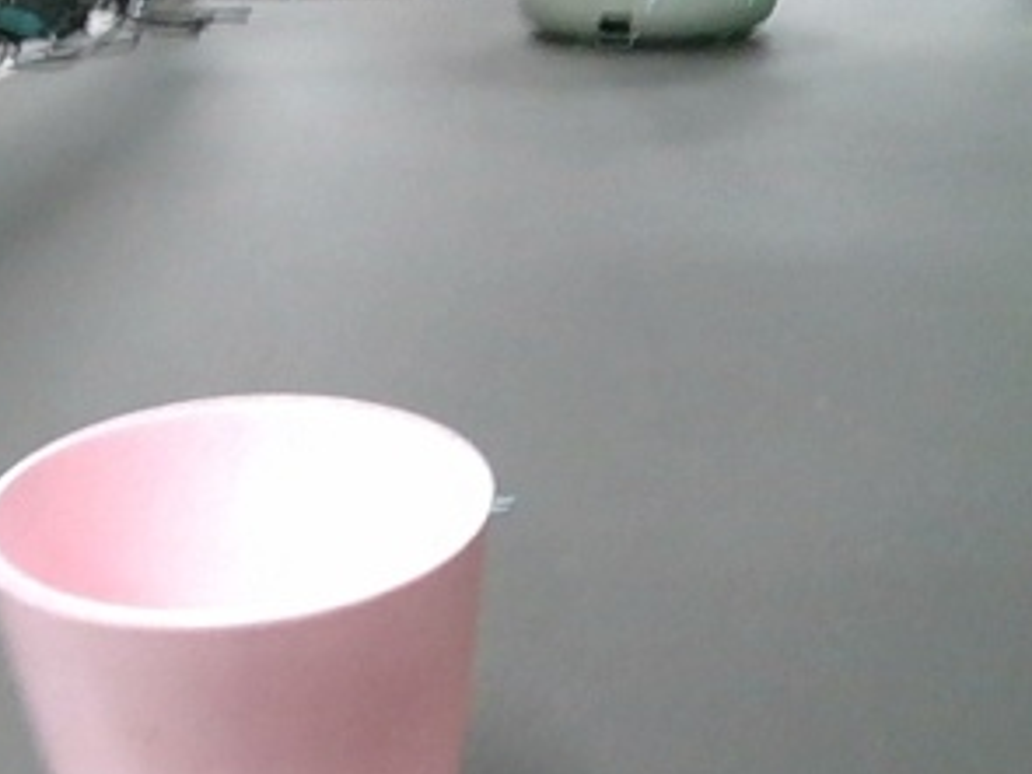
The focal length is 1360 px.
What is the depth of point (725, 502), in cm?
37.7
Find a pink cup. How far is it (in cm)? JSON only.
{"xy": [232, 583], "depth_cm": 23.6}
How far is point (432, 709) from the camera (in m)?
0.194
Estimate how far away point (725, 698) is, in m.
0.289
